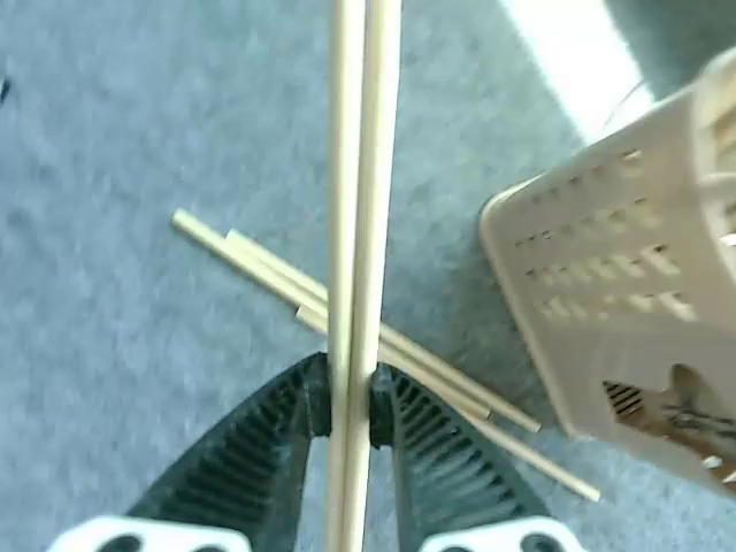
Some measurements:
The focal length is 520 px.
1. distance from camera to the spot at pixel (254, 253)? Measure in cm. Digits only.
26.8
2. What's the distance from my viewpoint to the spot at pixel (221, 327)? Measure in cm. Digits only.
26.4
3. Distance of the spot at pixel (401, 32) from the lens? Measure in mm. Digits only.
288
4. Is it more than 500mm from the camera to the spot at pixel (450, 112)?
no
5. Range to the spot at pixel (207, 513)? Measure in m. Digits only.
0.079
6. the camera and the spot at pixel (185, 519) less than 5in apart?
yes
